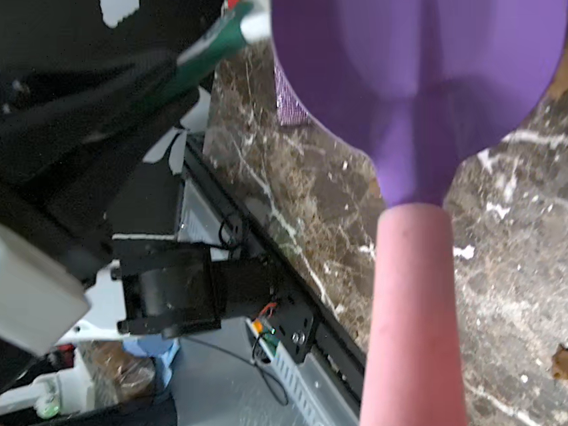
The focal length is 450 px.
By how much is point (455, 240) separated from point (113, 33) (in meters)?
0.54

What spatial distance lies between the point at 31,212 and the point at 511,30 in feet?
0.64

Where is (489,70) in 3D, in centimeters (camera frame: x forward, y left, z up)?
(10.5, -5.1, 3.3)

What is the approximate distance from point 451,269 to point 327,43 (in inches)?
2.31

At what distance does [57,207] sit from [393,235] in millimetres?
166

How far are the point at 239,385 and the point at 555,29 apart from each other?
61.0 centimetres

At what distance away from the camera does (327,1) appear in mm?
113

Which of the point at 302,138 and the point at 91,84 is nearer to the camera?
the point at 91,84

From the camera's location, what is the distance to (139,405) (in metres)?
0.86

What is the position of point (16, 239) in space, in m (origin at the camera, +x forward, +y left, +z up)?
(0.173, 0.082, -0.009)

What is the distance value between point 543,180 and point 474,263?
2.92 inches

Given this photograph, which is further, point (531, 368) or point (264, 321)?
point (264, 321)

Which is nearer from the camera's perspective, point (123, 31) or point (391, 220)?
point (391, 220)

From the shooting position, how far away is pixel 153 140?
229mm

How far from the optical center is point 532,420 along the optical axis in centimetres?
25.2

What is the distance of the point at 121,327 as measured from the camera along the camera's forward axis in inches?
18.06

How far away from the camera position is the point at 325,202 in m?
0.45

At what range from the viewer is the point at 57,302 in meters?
0.16

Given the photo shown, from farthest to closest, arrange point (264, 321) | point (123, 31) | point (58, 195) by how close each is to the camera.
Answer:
point (123, 31), point (264, 321), point (58, 195)

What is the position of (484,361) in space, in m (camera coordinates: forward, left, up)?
(0.286, -0.141, -0.098)

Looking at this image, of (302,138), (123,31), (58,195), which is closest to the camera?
(58,195)

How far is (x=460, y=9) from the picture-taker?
10.7 cm

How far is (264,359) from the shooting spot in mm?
570
